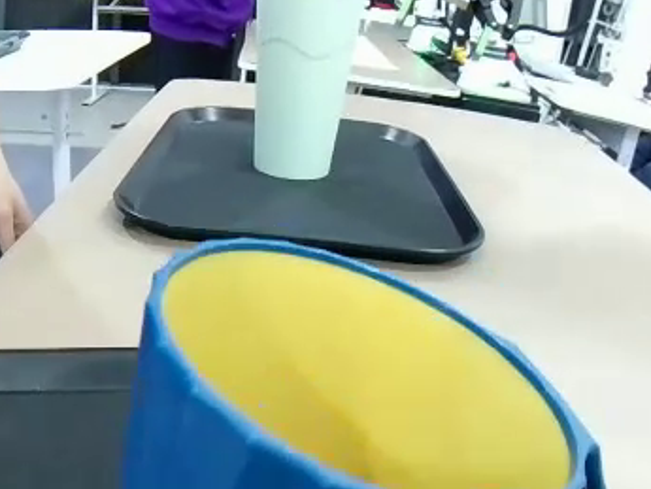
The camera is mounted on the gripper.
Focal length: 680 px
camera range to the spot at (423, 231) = 490 millimetres
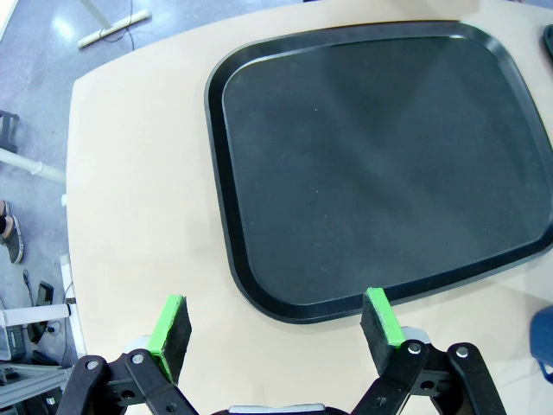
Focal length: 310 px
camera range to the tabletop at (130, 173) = 291 millimetres
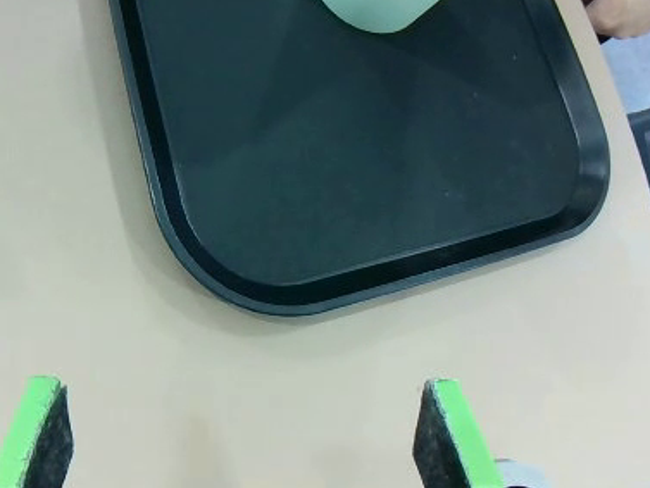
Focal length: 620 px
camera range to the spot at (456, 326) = 308 millimetres
